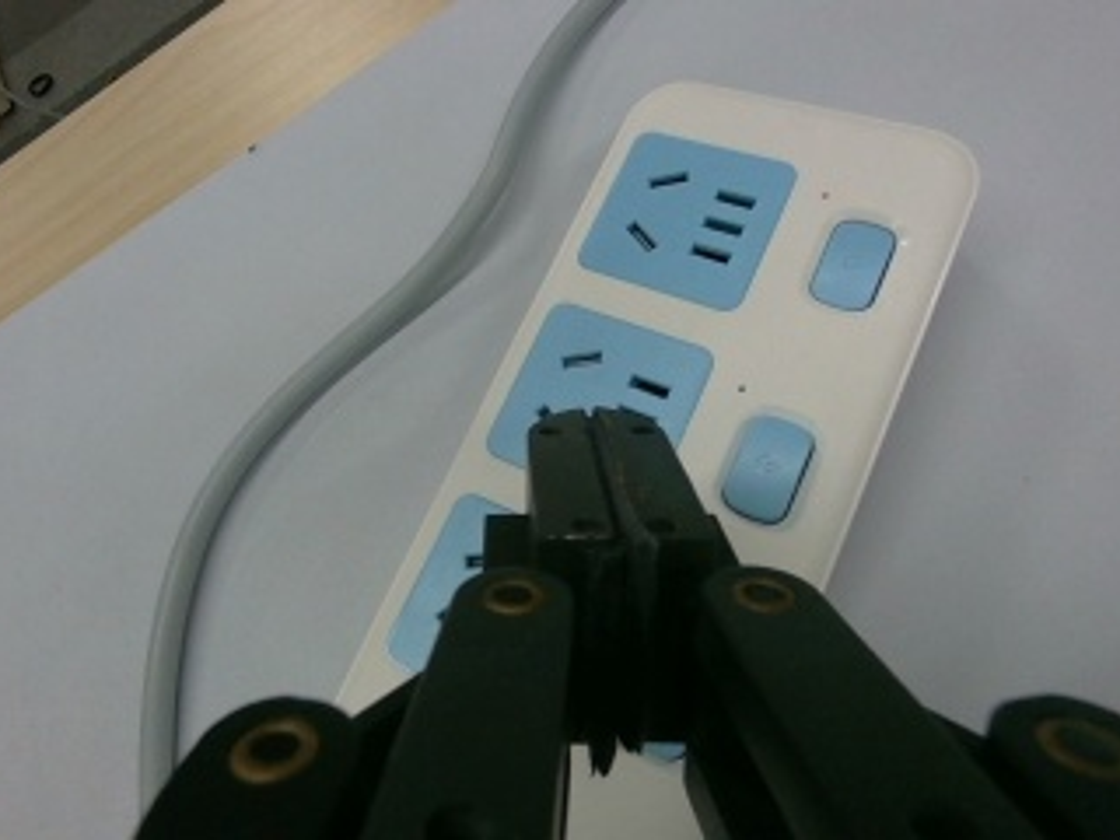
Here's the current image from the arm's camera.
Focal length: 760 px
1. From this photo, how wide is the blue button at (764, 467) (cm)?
1.2 cm
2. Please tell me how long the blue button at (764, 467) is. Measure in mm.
18 mm
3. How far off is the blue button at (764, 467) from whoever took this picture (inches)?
5.1 in
